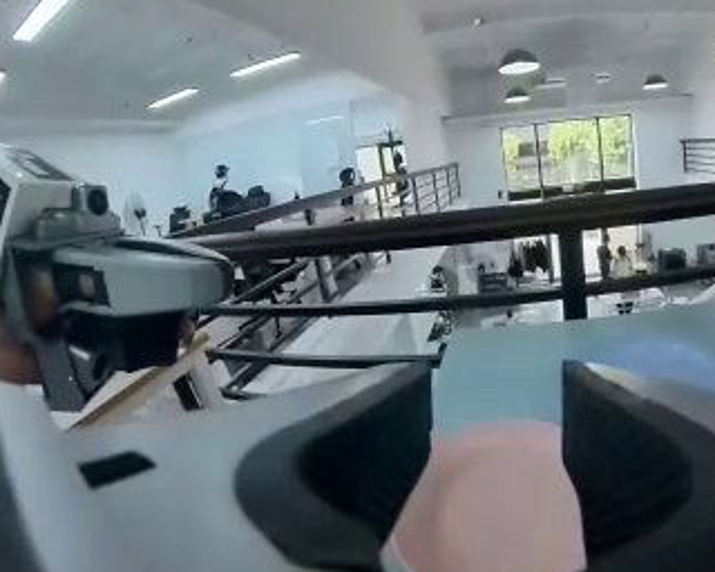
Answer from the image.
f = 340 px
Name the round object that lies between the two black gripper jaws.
A pink round object lies between the gripper jaws.
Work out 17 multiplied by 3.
51
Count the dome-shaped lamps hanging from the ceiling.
There are three dome-shaped lamps.
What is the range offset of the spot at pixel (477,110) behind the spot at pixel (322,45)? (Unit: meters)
3.21 m
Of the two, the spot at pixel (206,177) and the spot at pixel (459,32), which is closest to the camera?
The spot at pixel (459,32)
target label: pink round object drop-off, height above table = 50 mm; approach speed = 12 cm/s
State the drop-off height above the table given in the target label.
The drop-off height is 50 mm above the table.
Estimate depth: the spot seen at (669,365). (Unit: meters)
0.40 m
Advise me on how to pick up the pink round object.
Grip it gently and keep it level.
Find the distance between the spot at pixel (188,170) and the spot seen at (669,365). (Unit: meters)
7.20 m
